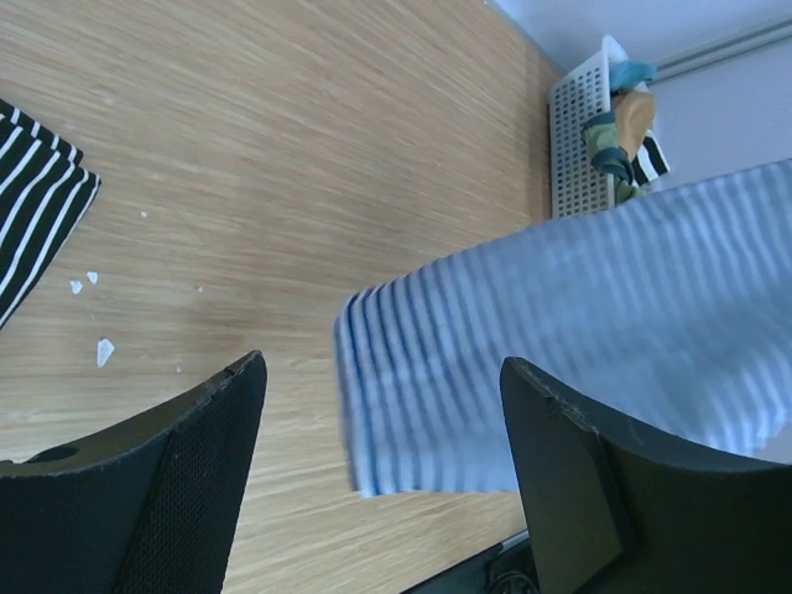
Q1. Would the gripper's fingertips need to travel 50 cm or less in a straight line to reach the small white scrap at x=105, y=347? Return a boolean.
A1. true

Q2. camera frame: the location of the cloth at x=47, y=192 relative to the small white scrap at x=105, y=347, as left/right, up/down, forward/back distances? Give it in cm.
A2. left: 1.5 cm; up: 8.7 cm; back: 2.8 cm

